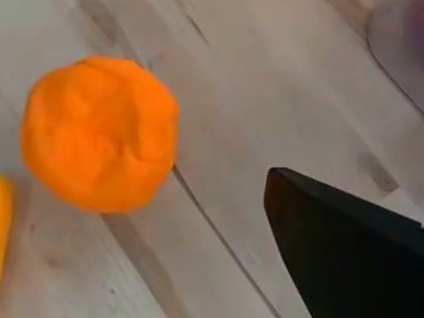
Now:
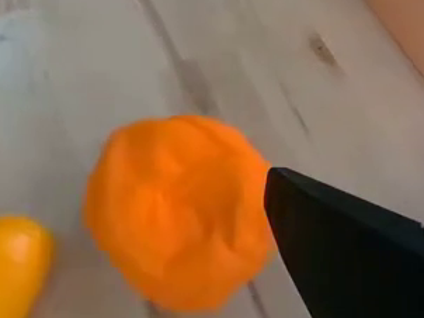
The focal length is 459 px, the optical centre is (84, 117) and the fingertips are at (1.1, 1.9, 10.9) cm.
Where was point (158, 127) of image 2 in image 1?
[65, 75]
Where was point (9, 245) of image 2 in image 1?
out of view
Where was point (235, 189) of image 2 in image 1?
[135, 111]
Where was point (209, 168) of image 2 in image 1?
[112, 99]
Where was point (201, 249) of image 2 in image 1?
[118, 164]
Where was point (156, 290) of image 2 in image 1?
[92, 202]
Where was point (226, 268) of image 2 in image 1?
[141, 174]
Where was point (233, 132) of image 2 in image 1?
[128, 64]
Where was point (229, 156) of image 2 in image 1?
[127, 86]
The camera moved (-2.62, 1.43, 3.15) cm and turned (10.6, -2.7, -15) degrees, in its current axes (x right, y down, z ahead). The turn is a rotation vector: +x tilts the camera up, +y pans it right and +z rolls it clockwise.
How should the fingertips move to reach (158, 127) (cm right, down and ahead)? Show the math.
Same point in image 1: (65, 75)
Lens distortion: small
Corrected for the turn = (65, 75) rotated by (-10.6, 2.7, 15) degrees = (87, 159)
Disparity in x = 87 - 158 = -71 px
Pixels from centre = 87 - 84 = 3 px
Depth = (focal length × move right - pixels from centre × move ahead) / disparity = (459 × (-2.62) - 3 × 3.15) / (-71) = (-1202.58 - 9.45) / (-71) = -1212.03 / (-71) = 17.1 cm
Right of the camera = (x - centre x) × depth / focal length = (158 - 84) × 17.1 / 459 = 2.8 cm
Down from the camera = (y - centre y) × depth / focal length = (127 - 117) × 17.1 / 459 = 0.4 cm
Offset = (right, down, depth) - fingertips = (2.8, 0.4, 17.1) - (1.1, 1.9, 10.9) = (1.7, -1.5, 6.2) cm
If I closed now, would that point be between the fingertips? no
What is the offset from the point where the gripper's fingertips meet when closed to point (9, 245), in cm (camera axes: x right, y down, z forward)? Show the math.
Same point in image 1: out of view, so can't triangulate
Depth by eye ≈ 17.5 cm
Right of the camera = (x - centre x) × depth / focal length = (9 - 84) × 17.5 / 459 = -2.9 cm
Down from the camera = (y - centre y) × depth / focal length = (245 - 117) × 17.5 / 459 = 4.9 cm
Offset = (right, down, depth) - fingertips = (-2.9, 4.9, 17.5) - (1.1, 1.9, 10.9) = (-4.0, 3.0, 6.6) cm
If I closed now, would that point be between the fingertips? no
